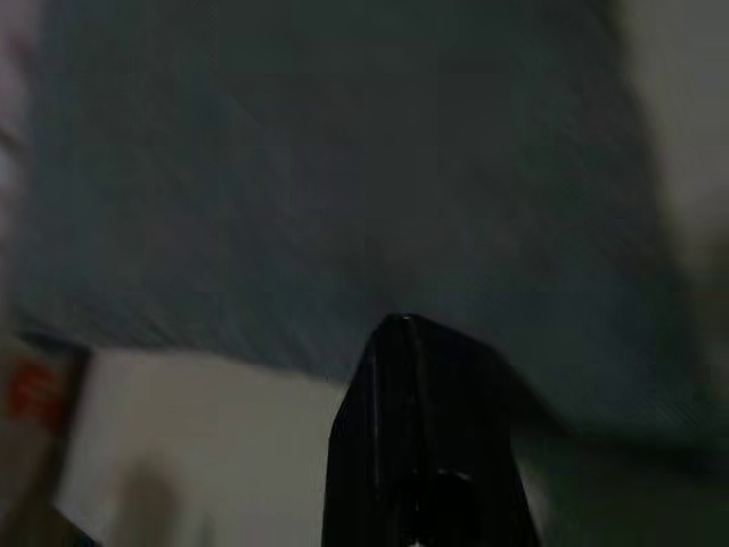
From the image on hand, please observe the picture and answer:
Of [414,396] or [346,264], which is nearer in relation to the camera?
[414,396]

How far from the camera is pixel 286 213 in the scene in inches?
4.77

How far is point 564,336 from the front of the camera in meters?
0.086

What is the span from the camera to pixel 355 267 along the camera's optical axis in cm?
10.8

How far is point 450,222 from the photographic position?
0.099 metres

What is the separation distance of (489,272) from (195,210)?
0.093 m

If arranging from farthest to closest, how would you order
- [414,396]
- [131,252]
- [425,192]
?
[131,252] > [425,192] > [414,396]

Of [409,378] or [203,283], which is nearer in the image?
[409,378]

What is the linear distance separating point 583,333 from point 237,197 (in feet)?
0.313

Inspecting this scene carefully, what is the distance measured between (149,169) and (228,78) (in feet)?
0.139

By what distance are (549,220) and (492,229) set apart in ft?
0.036

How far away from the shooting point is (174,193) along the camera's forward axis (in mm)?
148

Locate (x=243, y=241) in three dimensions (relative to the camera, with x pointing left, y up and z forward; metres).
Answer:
(0.034, 0.008, 0.129)

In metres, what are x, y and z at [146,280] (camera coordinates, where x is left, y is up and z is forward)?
(0.074, -0.004, 0.155)

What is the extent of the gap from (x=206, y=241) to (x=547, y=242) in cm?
9.5

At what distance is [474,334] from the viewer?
94 millimetres

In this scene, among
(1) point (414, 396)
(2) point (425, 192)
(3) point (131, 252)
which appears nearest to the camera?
(1) point (414, 396)

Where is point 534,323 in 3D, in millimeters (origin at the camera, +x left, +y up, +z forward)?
(-32, -11, 89)

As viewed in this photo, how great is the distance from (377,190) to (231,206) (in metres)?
0.048

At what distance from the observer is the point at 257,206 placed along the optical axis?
127 mm

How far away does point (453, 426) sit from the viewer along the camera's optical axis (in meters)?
0.070

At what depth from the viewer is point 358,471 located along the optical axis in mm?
70

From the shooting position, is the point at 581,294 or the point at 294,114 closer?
the point at 581,294
